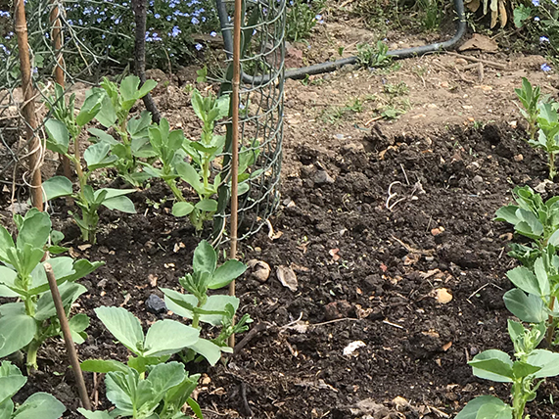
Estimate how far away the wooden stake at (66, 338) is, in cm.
215.4
